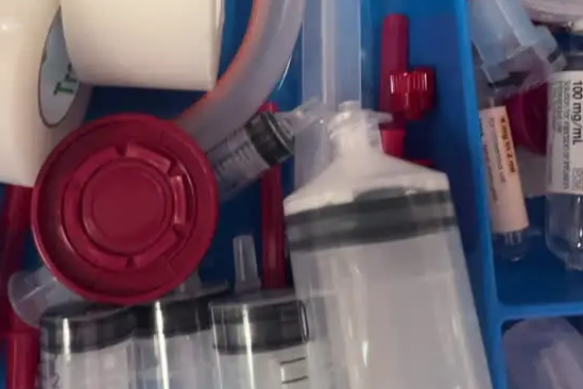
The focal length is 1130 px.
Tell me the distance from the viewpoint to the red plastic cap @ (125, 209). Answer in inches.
Its depth is about 9.1 inches.

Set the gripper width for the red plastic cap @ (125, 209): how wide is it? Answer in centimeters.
Around 4.0 centimeters across.

